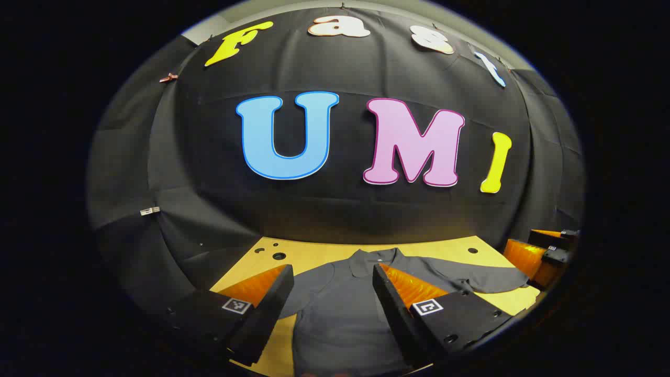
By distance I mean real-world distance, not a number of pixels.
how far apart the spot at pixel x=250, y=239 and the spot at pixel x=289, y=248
About 210 millimetres.

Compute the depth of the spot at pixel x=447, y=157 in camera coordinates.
Somewhere near 450 millimetres.

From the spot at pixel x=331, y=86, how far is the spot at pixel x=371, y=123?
approx 179 millimetres

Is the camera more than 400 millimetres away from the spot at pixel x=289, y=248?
Yes

